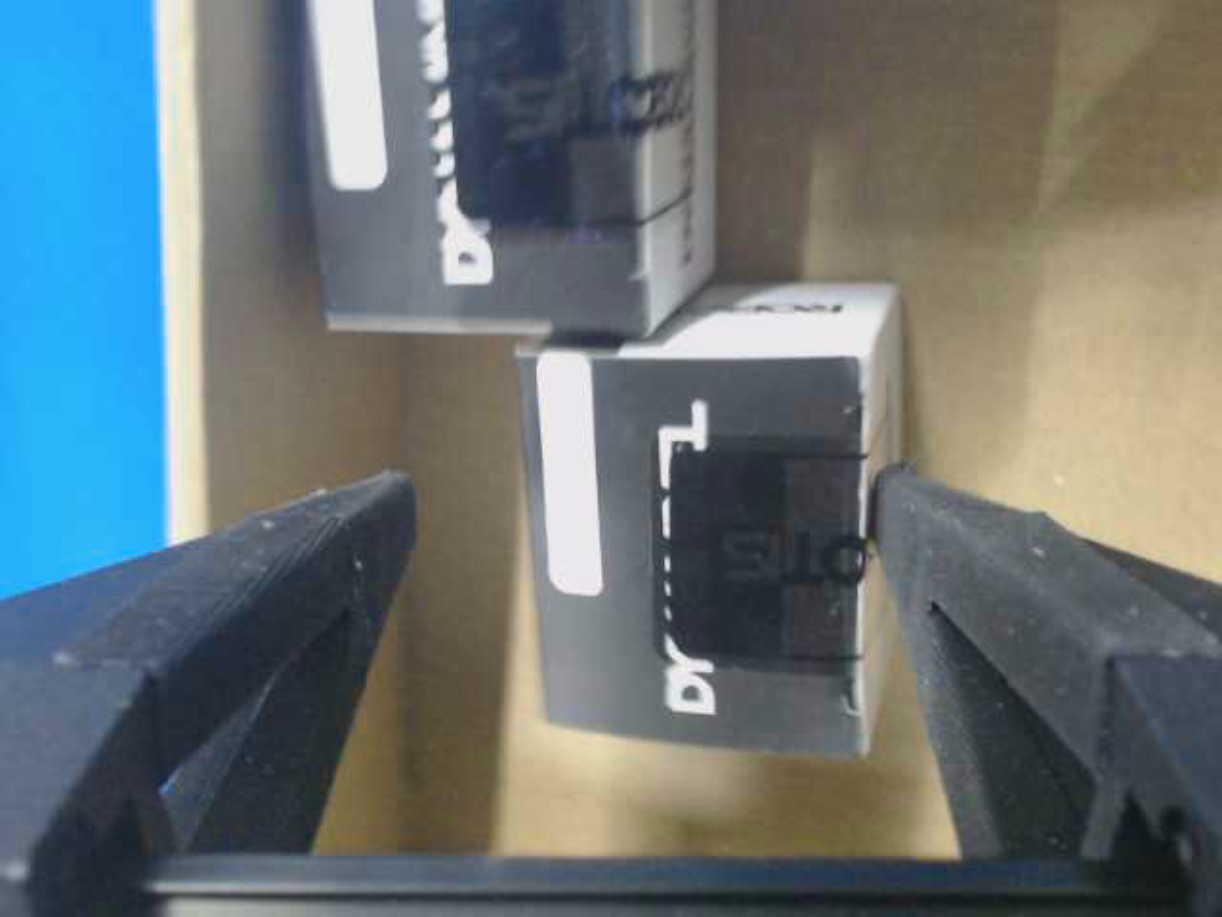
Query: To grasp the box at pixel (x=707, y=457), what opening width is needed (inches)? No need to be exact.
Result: 2 in.
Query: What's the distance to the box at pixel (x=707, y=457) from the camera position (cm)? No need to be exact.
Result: 17 cm.
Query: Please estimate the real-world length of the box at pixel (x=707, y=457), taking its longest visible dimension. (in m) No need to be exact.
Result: 0.07 m.
